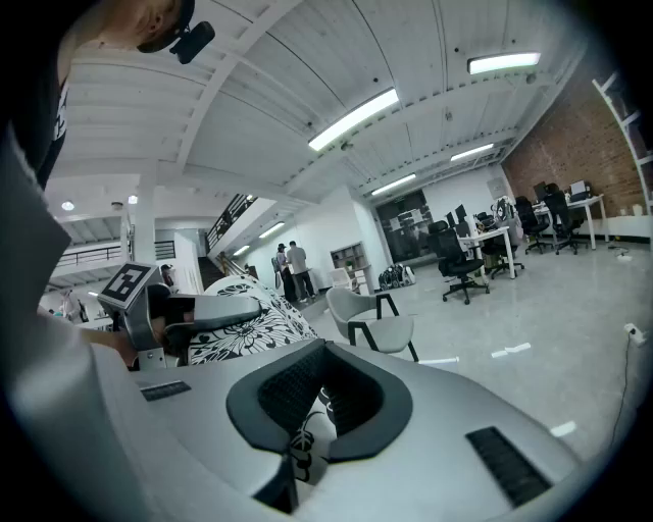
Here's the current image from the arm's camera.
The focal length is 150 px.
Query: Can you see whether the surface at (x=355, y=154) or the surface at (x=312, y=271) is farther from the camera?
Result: The surface at (x=312, y=271).
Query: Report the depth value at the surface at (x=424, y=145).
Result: Roughly 2.57 metres.
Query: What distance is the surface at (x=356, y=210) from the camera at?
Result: Roughly 3.57 metres.
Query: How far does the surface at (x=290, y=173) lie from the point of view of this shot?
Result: Roughly 2.68 metres.
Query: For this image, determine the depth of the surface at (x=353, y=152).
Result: Roughly 2.52 metres.
